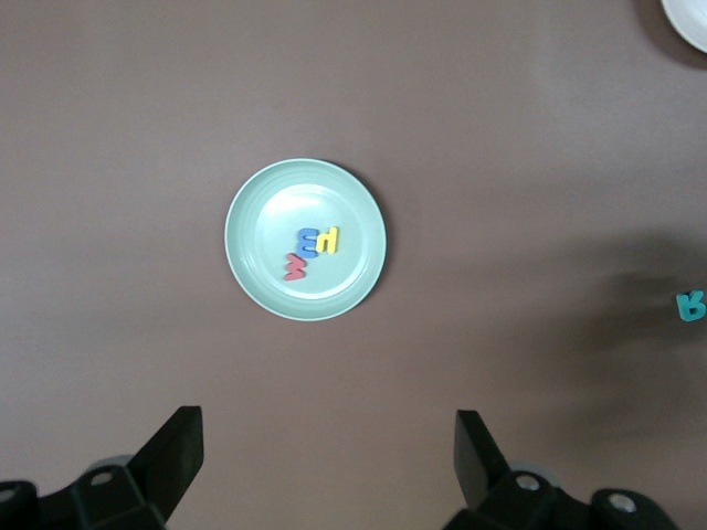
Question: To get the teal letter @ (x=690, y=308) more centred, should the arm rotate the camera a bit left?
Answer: no

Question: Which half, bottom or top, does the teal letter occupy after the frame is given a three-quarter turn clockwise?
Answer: top

